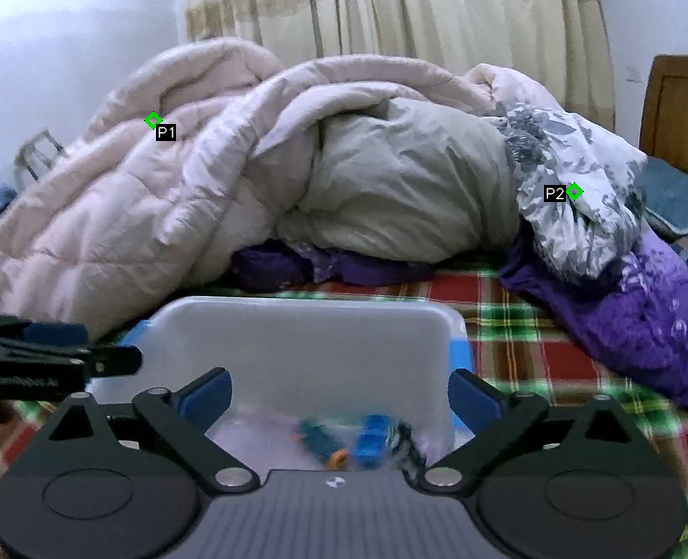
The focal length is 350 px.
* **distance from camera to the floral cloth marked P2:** 425 mm
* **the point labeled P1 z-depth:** 635 mm
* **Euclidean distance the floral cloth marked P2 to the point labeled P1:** 798 mm
